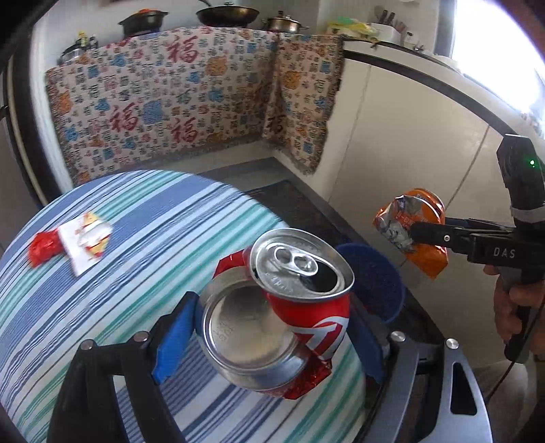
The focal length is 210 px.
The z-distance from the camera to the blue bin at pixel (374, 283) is 0.582 m.
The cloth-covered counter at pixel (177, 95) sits 0.617 m from the camera.
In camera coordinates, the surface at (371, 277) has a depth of 0.592 m.
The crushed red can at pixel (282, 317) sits 0.082 m from the camera.
